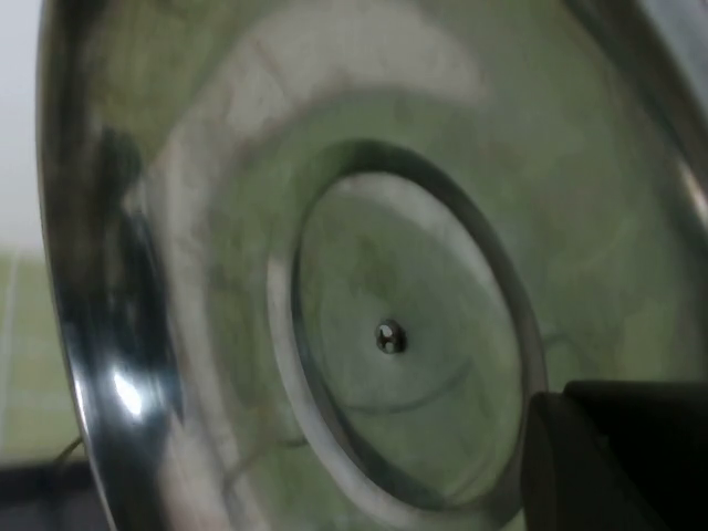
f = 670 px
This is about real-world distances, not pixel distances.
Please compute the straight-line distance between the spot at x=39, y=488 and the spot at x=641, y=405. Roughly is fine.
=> 357 millimetres
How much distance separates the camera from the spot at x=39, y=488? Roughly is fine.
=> 369 millimetres
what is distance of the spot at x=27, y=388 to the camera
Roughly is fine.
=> 410 millimetres
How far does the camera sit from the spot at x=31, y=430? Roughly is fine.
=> 391 millimetres
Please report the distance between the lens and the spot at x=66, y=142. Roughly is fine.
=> 177 millimetres
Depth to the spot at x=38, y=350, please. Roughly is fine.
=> 434 millimetres
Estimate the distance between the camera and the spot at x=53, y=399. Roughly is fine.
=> 412 millimetres
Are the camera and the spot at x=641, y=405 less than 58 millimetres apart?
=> No
